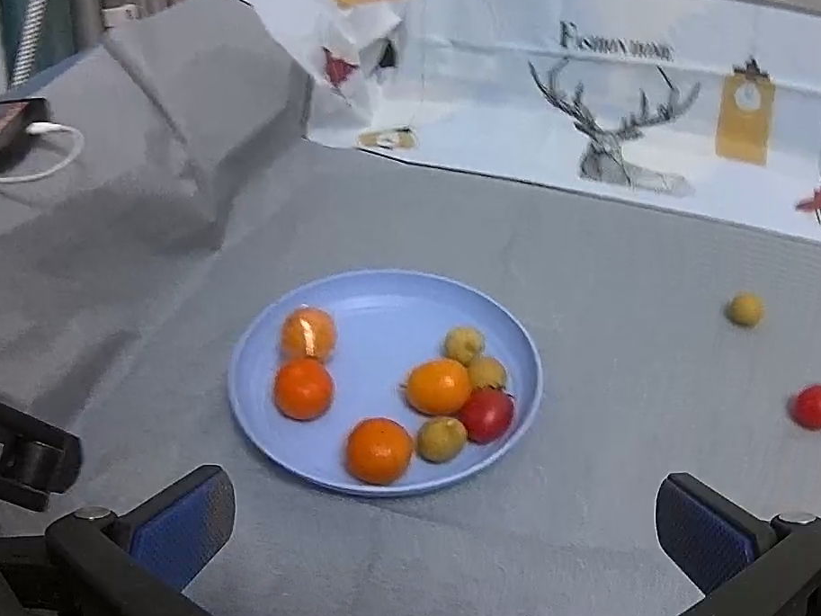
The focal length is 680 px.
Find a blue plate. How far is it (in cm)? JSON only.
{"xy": [381, 293], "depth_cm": 48.9}
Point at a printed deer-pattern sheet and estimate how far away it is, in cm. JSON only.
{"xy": [720, 110], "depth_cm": 68.1}
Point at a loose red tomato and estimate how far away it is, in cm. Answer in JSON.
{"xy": [812, 406], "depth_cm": 40.5}
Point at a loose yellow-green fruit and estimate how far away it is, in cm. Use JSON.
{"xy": [745, 310], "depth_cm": 48.8}
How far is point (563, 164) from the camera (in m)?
0.69
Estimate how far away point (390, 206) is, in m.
0.62
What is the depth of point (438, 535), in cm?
35.1
